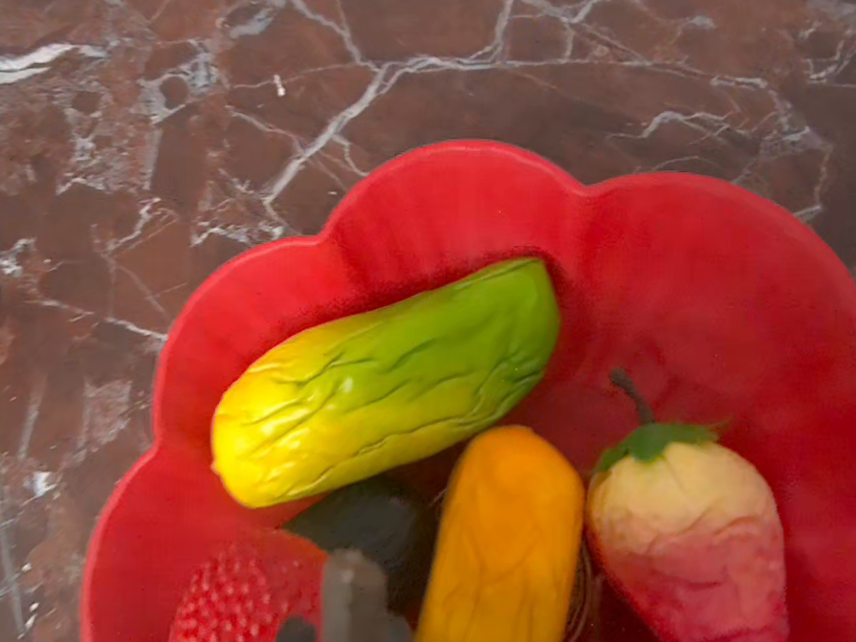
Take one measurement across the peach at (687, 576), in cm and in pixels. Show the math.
True size ≈ 4.4 cm
Endpoints: (640, 614), (776, 508)
Apparent size = √((776 - 640)² + (614 - 508)²) = 172 px
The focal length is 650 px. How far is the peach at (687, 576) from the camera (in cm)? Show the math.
Depth = focal length × true size / apparent size = 650 × 4.4 / 172 = 16.6 cm
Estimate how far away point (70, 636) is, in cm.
26.5
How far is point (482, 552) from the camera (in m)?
0.188
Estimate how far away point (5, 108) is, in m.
0.371
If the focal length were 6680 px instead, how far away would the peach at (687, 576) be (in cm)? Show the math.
Depth = focal length × true size / apparent size = 6680 × 4.4 / 172 = 170.9 cm
